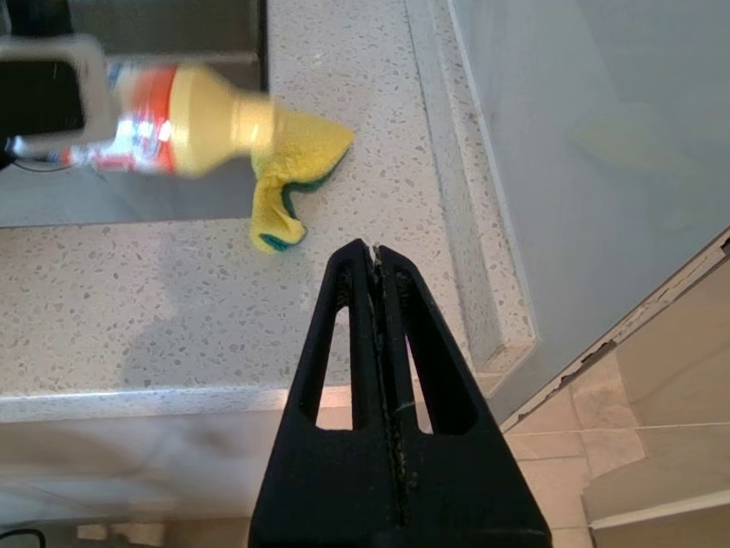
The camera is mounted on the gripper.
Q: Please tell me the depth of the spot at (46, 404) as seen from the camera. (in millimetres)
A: 283 millimeters
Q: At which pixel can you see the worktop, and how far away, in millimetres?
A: (20, 319), 296 millimeters
